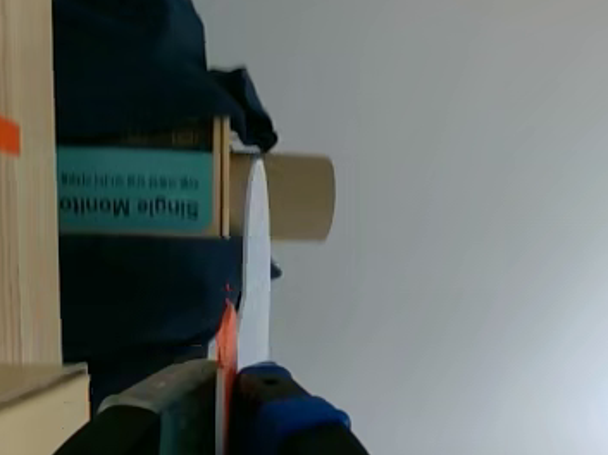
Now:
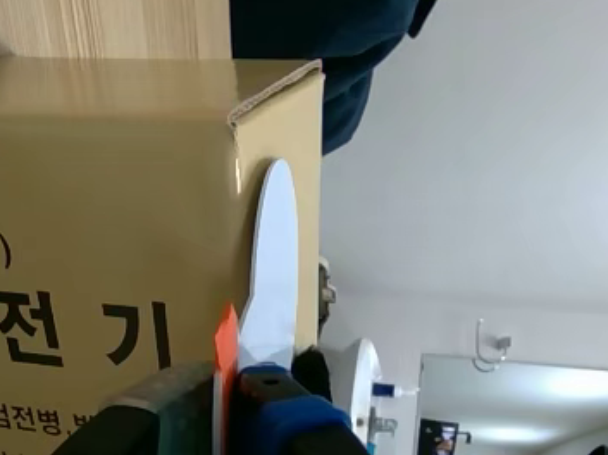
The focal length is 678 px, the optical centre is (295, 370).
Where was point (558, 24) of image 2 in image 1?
[385, 308]
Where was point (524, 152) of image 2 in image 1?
[371, 413]
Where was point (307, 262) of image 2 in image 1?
out of view
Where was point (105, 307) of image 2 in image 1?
out of view
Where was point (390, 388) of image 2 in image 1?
out of view
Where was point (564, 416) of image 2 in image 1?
out of view
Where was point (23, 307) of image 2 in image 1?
out of view
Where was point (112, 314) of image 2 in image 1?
out of view
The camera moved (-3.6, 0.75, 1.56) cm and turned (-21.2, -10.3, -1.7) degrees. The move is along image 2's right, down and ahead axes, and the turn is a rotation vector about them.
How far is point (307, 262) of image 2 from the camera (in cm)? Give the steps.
Match in image 1: out of view, so can't triangulate
Depth by eye ≈ 21.1 cm
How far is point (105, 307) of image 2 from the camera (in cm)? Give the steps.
Match in image 1: out of view, so can't triangulate
Depth by eye ≈ 15.3 cm
